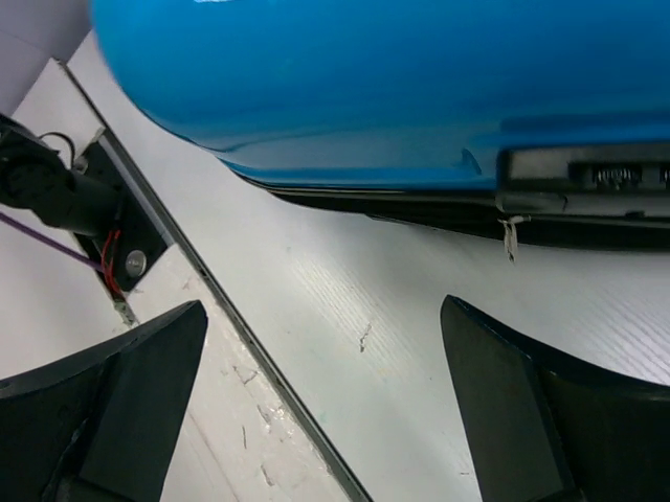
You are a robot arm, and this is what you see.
Report the depth value at pixel (452, 421). Use cm. A rough figure will do. Just the number.
29

Report the depth value at the blue shell at (398, 85). Use cm. A rough figure will do. Just the number.
12

Report the depth value at pixel (619, 291). Use cm. A rough figure will do. Just the number.
26

Report the depth value at pixel (404, 56). Use cm. A rough figure will do. Just the number.
11

Report the depth value at pixel (177, 257). Use cm. A rough figure will do. Just the number.
42

Report the depth value at pixel (216, 415). Use cm. A rough figure will do. Just the number.
37

